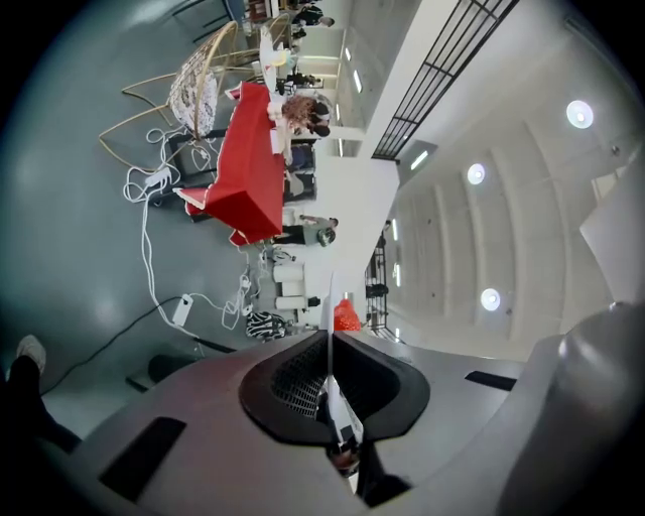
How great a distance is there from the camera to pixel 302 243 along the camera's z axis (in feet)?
10.99

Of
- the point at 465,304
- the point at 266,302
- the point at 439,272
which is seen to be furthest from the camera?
the point at 439,272

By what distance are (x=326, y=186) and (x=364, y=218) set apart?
4.323 ft

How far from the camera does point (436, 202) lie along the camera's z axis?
4896mm

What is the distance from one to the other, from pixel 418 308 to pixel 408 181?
17.310ft

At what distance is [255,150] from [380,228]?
3868 millimetres

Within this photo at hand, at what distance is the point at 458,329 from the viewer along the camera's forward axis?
3934 millimetres

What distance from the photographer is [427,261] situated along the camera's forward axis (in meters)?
5.47

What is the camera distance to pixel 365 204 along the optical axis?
12.930ft

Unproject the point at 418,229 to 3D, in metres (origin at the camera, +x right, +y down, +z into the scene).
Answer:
(3.905, -1.167, 5.833)

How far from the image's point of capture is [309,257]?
3684 mm

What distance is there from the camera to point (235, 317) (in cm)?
156.6

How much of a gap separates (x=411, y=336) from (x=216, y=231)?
755.0 cm

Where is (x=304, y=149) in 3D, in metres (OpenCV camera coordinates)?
(-0.507, -2.524, 3.135)

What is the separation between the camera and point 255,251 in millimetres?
2333

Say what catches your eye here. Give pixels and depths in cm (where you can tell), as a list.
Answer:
- desk (248, 166): 48.6 cm
- plate (330, 301)

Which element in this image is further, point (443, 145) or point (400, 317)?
point (400, 317)

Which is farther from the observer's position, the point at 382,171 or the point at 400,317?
the point at 400,317
